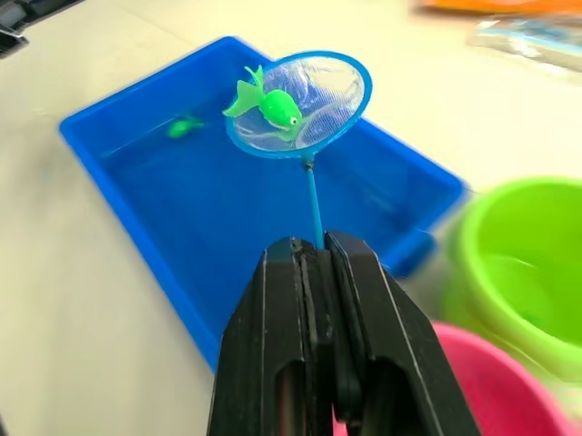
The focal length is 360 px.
Which one's further back, pixel column 275, row 248 or pixel column 322, row 141? pixel column 322, row 141
Locate a green toy fish with one point. Answer "NOT_FOUND" if you can't see it. column 270, row 104
Compute the depth of pixel column 578, row 163 in camera coordinates. Measure in cm. 29.6
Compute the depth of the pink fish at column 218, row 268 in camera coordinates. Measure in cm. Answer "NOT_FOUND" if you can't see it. NOT_FOUND
